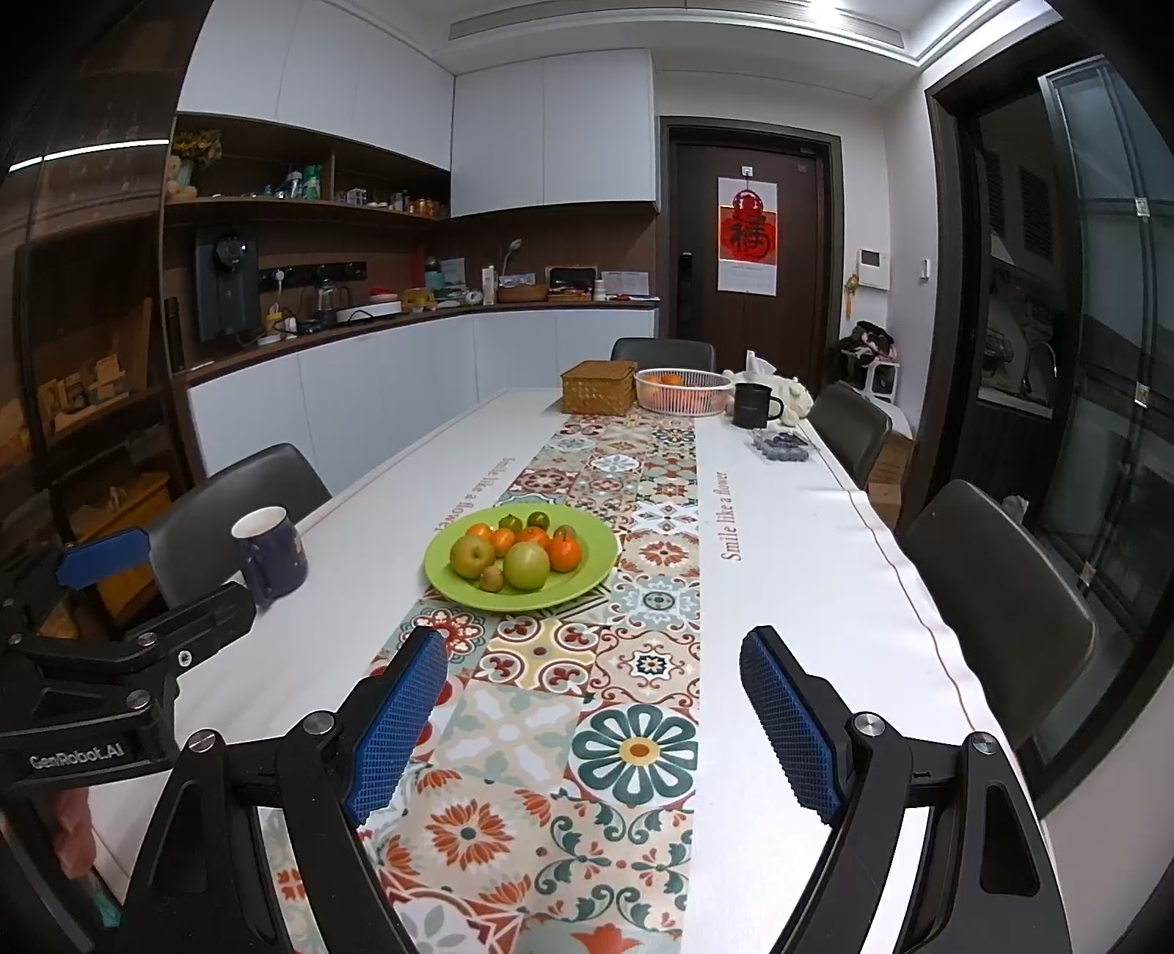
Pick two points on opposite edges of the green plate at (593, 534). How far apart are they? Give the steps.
Real size ≈ 21.9 cm
Edges: (427, 577), (615, 536)
Size in pixels = sqrt((615 - 427)^2 + (577 - 536)^2) = 192 px
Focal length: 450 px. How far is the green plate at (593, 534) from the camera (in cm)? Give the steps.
Distance = focal length * real size / size in pixels = 450 * 21.9 / 192 = 51.3 cm
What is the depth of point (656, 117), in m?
1.528
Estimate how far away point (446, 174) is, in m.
1.753
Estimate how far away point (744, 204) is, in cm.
197.1
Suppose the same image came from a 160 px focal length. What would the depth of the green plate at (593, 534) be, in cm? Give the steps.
Distance = focal length * real size / size in pixels = 160 * 21.9 / 192 = 18.2 cm
